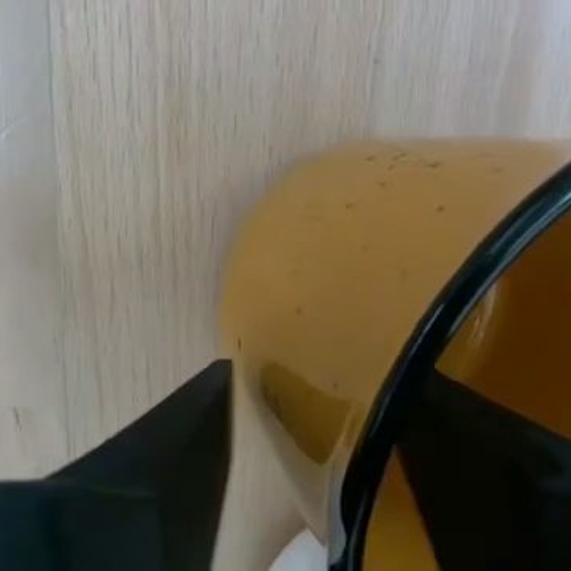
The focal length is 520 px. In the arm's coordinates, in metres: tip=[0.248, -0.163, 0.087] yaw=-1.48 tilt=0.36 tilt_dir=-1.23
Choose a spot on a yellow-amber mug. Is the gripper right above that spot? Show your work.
Yellow-amber mug: pixel (516, 429)
Where the gripper would land: (202, 281)
Offset right in the picture ≈ 0.011 m
Offset up in the picture ≈ 0.010 m (measured in the arm's xy plane; from this camera angle, the point appears below the landing spot)
Picture right, in the arm's axes = (cos(yaw), sin(yaw)) = (cos(-1.48), sin(-1.48)) = (0.091, -0.996)
Picture up, in the arm's axes = (-sin(yaw), cos(yaw)) = (0.996, 0.091)
Move = offset right × picture right + offset up × picture up = 0.011 × (0.091, -0.996) + 0.010 × (0.996, 0.091) = (0.011, -0.010) m
Goal = tip + move = (0.248, -0.163) + (0.011, -0.010) = (0.259, -0.173) m
Length of the move = √(0.011² + (-0.010)²) = 0.015 m
Lined up (within 0.02 m)? 0.015 < 0.02, so yes
